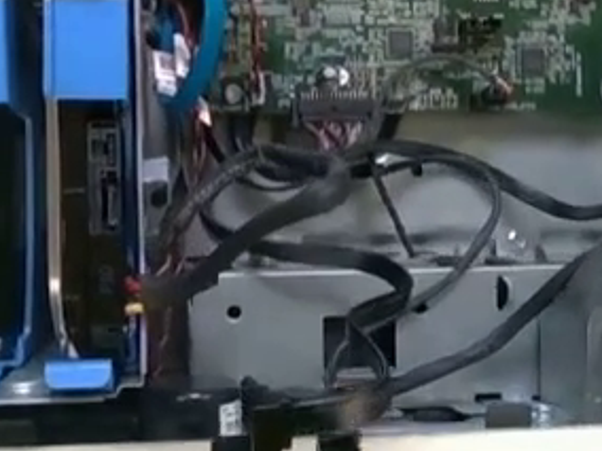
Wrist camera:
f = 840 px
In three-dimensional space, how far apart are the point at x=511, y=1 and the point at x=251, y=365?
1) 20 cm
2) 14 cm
1) 20 cm

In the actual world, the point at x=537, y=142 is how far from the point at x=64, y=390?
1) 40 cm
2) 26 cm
2) 26 cm

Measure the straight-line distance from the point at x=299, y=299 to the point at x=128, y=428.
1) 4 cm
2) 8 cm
2) 8 cm

